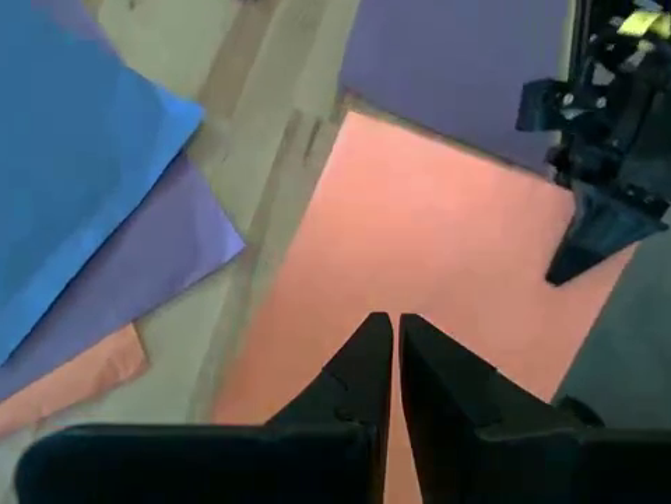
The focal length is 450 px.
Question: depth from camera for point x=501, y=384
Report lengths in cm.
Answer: It's 6.9 cm away.

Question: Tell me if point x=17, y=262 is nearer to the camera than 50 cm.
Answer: Yes.

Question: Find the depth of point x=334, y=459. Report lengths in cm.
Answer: That's 3.5 cm.

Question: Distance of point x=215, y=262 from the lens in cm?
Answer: 35.2 cm, roughly.

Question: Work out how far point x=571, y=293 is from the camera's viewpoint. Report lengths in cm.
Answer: 32.4 cm.

